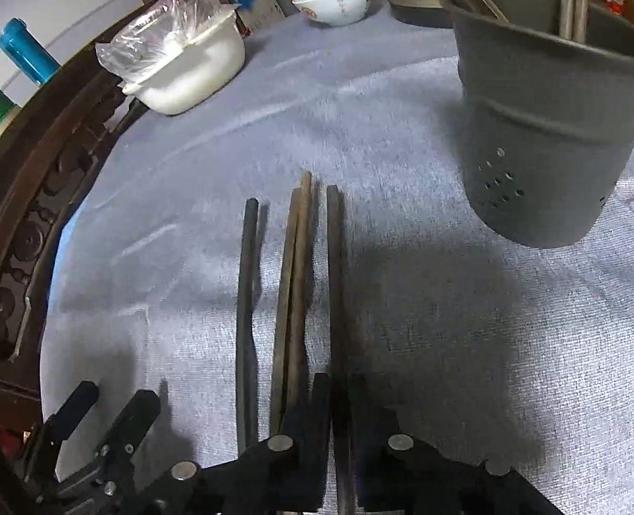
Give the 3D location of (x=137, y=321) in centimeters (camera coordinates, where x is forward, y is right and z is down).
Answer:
(19.7, -13.1, 4.1)

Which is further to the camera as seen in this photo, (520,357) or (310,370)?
(310,370)

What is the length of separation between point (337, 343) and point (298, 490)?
0.075 meters

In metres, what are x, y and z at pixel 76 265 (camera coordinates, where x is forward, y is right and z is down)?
(0.294, -0.289, -0.002)

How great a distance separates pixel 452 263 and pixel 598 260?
0.250ft

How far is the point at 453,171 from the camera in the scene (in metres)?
0.156

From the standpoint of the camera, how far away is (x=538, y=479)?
7.4cm

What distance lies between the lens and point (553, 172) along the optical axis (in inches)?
3.21

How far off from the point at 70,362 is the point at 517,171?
35.3cm

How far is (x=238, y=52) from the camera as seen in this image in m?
0.345

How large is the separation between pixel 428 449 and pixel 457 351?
0.055 metres

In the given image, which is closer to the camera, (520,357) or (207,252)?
(520,357)

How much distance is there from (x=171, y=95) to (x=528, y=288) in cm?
41.4

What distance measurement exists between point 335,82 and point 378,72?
3.8 centimetres

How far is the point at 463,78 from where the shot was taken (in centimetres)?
8.9

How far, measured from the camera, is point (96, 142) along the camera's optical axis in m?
0.429

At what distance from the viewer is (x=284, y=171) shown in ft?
0.679

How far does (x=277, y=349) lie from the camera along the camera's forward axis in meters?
0.136

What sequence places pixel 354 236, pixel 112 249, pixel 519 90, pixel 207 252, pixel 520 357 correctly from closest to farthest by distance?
pixel 519 90 → pixel 520 357 → pixel 354 236 → pixel 207 252 → pixel 112 249

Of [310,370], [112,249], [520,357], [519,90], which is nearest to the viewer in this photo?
[519,90]

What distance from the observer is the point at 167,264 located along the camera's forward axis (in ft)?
0.692

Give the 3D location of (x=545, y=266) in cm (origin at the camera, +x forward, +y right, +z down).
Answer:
(11.3, 10.1, 0.0)
